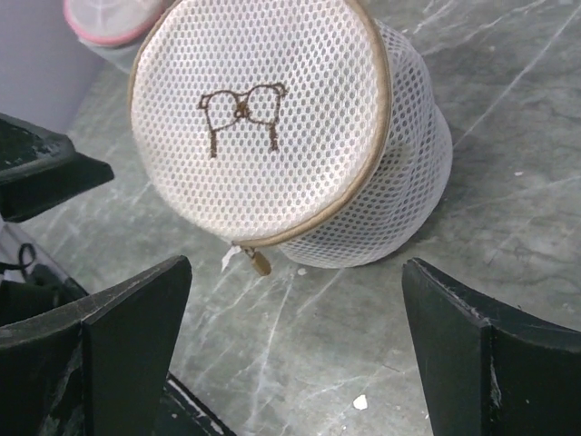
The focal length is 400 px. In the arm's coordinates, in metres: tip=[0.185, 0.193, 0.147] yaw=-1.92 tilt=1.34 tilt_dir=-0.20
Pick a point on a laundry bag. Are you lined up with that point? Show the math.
Laundry bag: at (291, 135)
Where the gripper would land, going straight down: (420, 320)
Offset right in the image ≈ -0.022 m
Offset up in the image ≈ 0.084 m
Image right, in the arm's axes = (cos(yaw), sin(yaw)) = (cos(-1.92), sin(-1.92)) = (-0.342, -0.940)
Image up, in the arm's axes = (-sin(yaw), cos(yaw)) = (0.940, -0.342)
Move = offset right × image right + offset up × image up = -0.022 × (-0.342, -0.940) + 0.084 × (0.940, -0.342) = (0.086, -0.008) m
New position = tip + move = (0.185, 0.193) + (0.086, -0.008) = (0.271, 0.185) m
Distance to move = √(0.086² + (-0.008)²) = 0.086 m
Lined up (within 0.02 m)? 0.086 ≥ 0.02, so no
